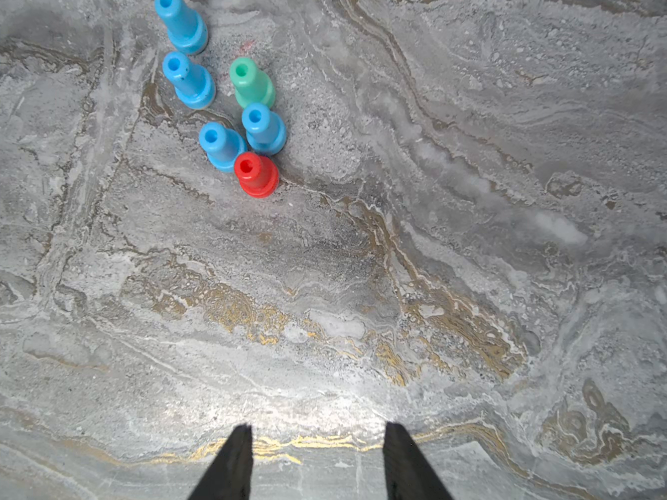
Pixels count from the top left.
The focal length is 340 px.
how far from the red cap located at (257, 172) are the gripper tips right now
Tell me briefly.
The distance from the fingertips to the red cap located at (257, 172) is 147 millimeters.
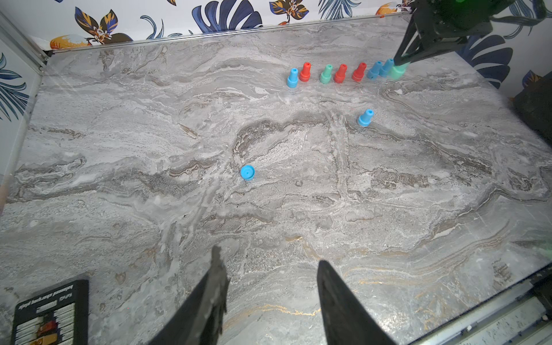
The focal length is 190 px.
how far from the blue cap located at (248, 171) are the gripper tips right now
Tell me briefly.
The distance from the fingertips to the blue cap located at (248, 171) is 265 millimeters.
